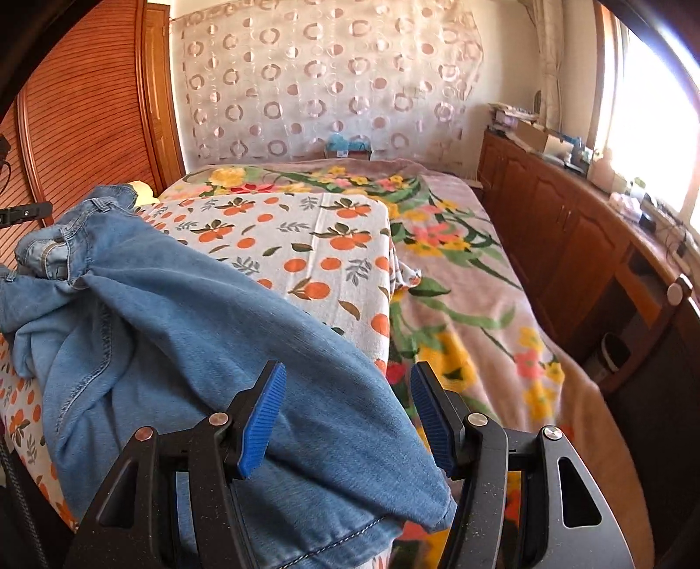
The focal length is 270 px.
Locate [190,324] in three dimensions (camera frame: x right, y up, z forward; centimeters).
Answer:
(-10.6, -1.6, 16.3)

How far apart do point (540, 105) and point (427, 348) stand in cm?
187.5

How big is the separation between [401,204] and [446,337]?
599mm

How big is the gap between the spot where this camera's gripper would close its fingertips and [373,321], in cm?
10.1

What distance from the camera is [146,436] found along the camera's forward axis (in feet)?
0.198

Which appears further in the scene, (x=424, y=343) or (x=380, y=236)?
(x=424, y=343)

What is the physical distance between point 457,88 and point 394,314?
1.782 m

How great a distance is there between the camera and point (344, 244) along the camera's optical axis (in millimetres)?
303

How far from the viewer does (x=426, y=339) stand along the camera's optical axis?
54.8cm

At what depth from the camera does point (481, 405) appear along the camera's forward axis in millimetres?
434

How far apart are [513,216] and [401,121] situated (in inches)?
39.34

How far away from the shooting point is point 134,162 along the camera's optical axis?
0.856m

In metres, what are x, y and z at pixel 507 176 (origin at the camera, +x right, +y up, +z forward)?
(0.981, 0.771, 1.388)

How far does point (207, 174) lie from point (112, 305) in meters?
1.303

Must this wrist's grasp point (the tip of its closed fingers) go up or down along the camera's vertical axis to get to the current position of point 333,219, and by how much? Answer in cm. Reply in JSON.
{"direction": "up", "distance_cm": 13.9}

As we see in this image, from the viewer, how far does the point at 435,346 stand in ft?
1.756

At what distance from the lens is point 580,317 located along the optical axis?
2.752ft

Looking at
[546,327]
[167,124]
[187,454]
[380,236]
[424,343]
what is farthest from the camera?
[167,124]

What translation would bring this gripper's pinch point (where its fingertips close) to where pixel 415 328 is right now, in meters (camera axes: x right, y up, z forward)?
(0.137, -0.023, 0.441)

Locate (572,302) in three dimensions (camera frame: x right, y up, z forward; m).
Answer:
(0.955, -0.007, 0.894)

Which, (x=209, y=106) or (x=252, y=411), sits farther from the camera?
(x=209, y=106)

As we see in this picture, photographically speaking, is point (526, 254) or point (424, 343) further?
point (526, 254)

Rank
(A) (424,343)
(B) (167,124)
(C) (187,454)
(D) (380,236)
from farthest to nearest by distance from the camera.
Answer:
(B) (167,124) → (A) (424,343) → (D) (380,236) → (C) (187,454)

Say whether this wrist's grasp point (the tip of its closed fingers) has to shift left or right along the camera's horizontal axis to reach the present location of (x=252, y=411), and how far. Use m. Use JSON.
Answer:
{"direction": "left", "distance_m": 0.033}

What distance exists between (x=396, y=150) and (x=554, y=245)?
127.6 cm

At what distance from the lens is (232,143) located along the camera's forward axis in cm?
176.9

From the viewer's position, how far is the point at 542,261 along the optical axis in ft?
3.699
